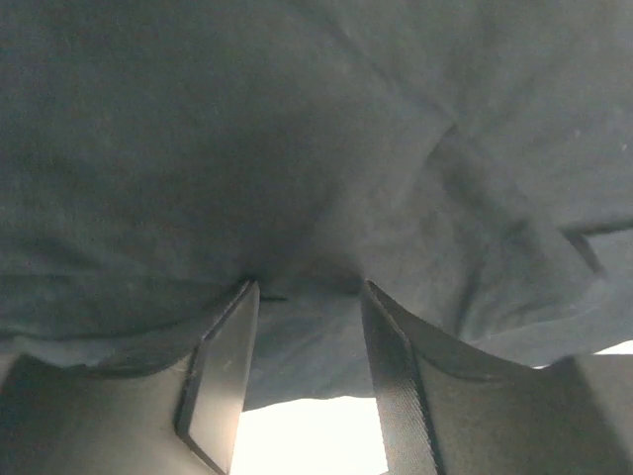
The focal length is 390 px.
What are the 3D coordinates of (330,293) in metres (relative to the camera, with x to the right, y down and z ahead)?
(0.009, 0.021, 0.160)

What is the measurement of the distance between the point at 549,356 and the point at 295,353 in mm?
157

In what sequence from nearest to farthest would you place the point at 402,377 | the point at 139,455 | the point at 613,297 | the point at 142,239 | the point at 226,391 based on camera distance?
the point at 139,455
the point at 402,377
the point at 226,391
the point at 142,239
the point at 613,297

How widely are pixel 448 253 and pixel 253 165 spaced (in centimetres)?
9.5

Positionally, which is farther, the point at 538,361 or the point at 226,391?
the point at 538,361

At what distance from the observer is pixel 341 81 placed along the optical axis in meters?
0.111

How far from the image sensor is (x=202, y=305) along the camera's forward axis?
0.148 meters

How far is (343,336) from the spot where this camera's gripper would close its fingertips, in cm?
4.1

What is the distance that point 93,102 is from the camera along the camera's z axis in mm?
97

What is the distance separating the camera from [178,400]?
0.212 ft

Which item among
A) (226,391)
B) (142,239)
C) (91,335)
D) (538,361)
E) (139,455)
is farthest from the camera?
(538,361)

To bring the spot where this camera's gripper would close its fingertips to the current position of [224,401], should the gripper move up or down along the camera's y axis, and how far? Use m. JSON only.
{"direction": "down", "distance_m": 0.022}

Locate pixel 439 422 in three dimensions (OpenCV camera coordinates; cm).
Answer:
(2.0, 2.7, 5.8)

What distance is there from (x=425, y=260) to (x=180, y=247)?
10.0 centimetres

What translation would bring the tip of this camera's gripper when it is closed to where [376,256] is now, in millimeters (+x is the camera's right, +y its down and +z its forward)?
(28, -12, 6)

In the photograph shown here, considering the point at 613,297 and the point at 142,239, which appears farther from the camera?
the point at 613,297

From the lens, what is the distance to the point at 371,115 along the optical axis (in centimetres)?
11.8

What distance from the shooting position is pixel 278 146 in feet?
0.391

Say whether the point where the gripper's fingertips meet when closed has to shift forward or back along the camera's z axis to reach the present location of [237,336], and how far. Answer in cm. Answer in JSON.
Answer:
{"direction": "back", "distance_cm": 3.6}

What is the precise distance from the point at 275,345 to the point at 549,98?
14.2cm

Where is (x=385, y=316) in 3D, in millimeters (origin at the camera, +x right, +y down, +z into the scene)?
(20, 20, 103)

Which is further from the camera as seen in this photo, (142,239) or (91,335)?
(91,335)

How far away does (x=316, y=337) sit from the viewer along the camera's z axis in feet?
0.564

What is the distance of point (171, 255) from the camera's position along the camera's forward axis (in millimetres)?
133

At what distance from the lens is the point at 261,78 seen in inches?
4.10

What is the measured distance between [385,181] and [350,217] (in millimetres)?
17

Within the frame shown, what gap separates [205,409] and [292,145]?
0.077 m
